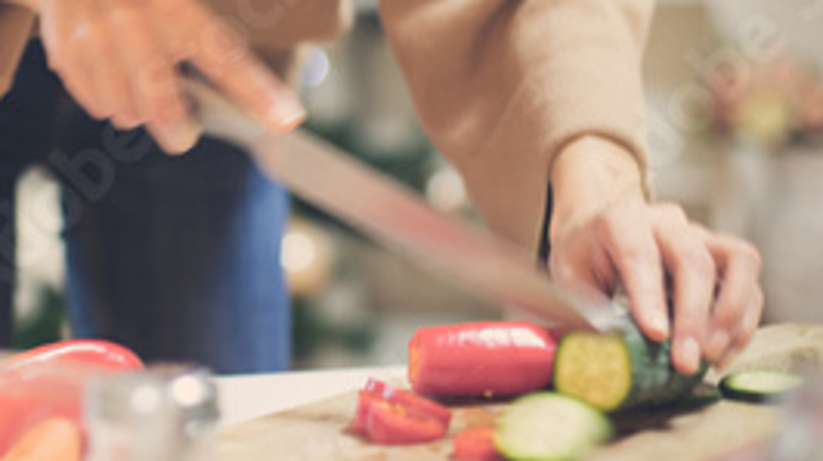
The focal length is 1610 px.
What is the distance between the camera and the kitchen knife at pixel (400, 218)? roughly 709 mm
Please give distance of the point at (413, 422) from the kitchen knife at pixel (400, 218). roughly 90 mm
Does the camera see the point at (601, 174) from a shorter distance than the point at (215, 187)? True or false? true
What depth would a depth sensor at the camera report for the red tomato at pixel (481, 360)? roughly 718 mm
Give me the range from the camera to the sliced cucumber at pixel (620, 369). roughly 684 mm
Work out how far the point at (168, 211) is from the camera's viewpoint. roughly 920 mm
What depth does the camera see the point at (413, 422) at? roughly 676 mm
